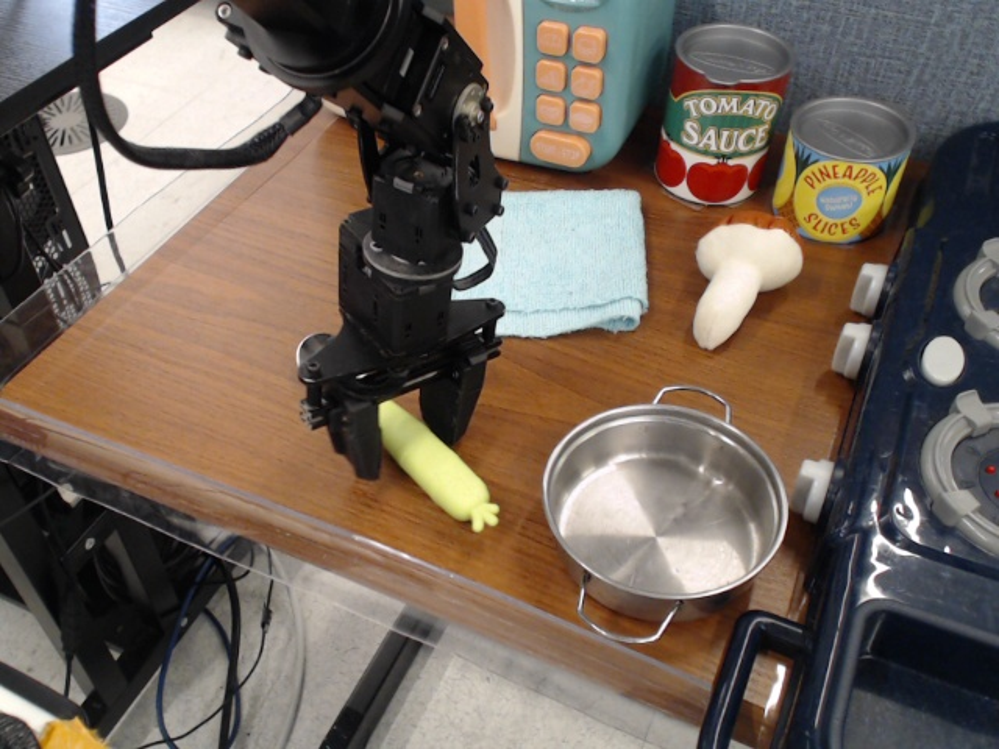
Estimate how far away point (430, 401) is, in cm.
45.8
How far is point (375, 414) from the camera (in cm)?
40.1
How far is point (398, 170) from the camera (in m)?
0.354
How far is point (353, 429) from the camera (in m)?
0.398
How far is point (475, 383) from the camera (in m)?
0.432
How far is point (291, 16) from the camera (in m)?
0.234
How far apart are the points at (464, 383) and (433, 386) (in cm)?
2.8
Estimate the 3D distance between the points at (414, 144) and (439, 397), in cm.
15.0
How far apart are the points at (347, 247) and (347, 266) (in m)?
0.009
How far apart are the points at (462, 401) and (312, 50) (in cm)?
20.7
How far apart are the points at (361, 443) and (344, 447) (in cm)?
2.8
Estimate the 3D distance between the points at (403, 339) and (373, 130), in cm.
8.5
